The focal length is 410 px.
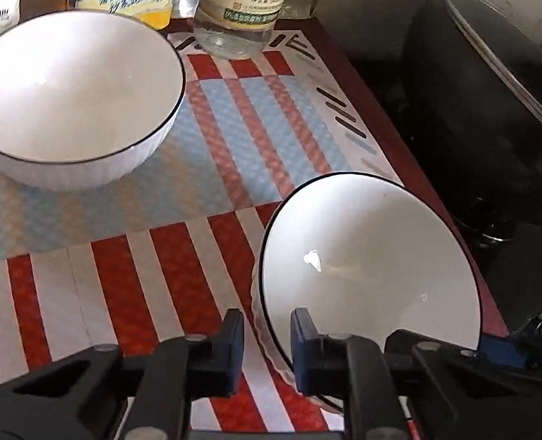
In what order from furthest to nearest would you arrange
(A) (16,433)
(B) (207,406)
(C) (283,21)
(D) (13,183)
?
(C) (283,21) → (D) (13,183) → (B) (207,406) → (A) (16,433)

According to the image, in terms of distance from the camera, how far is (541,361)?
170 mm

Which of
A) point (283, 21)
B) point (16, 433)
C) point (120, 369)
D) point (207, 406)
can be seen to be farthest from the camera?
point (283, 21)

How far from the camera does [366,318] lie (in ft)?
0.625

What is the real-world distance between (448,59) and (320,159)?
133 millimetres

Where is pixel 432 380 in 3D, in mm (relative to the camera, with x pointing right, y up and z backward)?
(34, -34, -79)

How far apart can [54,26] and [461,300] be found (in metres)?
0.269

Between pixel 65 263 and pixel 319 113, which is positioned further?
pixel 319 113

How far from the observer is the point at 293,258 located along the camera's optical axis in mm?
185

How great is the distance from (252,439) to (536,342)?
18.5 cm

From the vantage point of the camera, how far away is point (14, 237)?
0.620 feet

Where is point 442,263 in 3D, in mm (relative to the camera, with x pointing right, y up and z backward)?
(86, -21, -194)

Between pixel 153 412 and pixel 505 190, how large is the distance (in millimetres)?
325

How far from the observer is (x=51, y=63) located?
8.07 inches

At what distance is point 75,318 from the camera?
0.182 meters

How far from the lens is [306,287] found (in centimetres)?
18.6

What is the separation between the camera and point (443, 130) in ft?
1.019

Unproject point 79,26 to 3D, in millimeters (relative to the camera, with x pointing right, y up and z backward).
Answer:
(-112, 115, -207)

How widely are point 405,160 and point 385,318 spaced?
165 mm

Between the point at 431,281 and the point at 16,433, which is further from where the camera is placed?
the point at 431,281

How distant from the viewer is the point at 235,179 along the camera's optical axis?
0.254m

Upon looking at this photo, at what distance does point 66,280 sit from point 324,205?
133mm

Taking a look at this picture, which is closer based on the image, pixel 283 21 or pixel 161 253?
pixel 161 253
